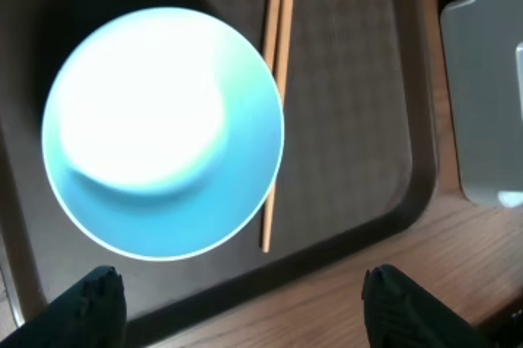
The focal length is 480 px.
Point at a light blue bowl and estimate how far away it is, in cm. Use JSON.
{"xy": [165, 109], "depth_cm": 26.3}
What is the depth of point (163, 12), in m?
0.221
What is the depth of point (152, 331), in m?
0.270
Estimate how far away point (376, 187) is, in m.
0.346
